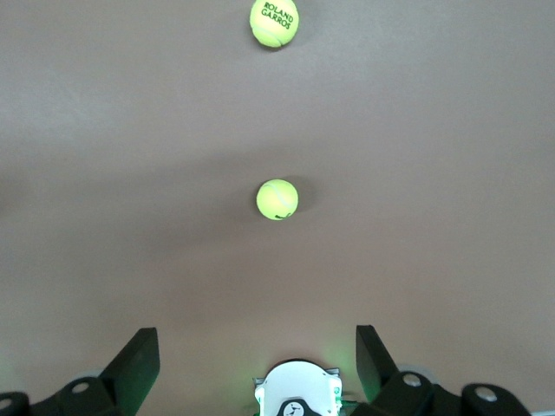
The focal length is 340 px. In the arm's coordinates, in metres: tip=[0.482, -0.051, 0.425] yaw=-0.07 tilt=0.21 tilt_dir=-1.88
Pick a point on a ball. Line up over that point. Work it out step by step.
Ball: pixel (274, 17)
Spot straight below the gripper: (282, 164)
Error right in the image ~ -0.007 m
Error up in the image ~ 0.212 m
Image right, in the arm's axes = (cos(yaw), sin(yaw)) = (cos(-0.07), sin(-0.07)) = (0.998, -0.070)
Image up, in the arm's axes = (-sin(yaw), cos(yaw)) = (0.070, 0.998)
Move = error right * image right + error up * image up = -0.007 * (0.998, -0.070) + 0.212 * (0.070, 0.998) = (0.008, 0.212) m
Target = tip + move = (0.482, -0.051) + (0.008, 0.212) = (0.490, 0.161) m
Distance to move = sqrt(0.008**2 + 0.212**2) = 0.212 m
Lined up to begin with (within 0.02 m)? 0.212 >= 0.02, so no
